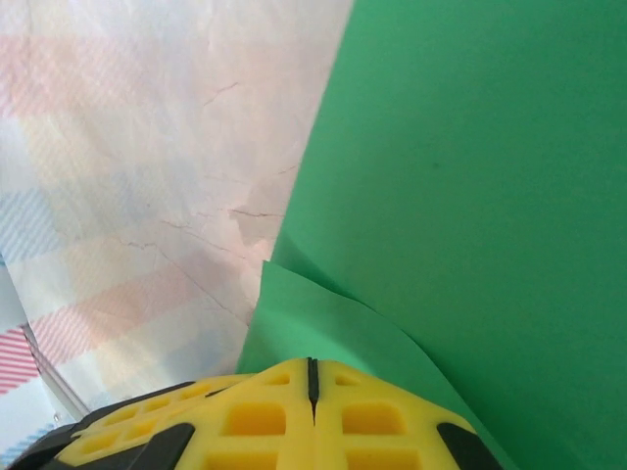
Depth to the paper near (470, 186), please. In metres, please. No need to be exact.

0.07 m, roughly.

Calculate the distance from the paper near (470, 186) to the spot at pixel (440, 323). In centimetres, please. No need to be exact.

Roughly 3 cm.

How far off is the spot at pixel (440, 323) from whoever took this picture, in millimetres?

That's 81 mm.

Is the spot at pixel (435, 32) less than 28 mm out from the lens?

no

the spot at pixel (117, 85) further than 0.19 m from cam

no

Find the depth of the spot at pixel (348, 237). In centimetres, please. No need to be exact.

I'd estimate 9 cm.

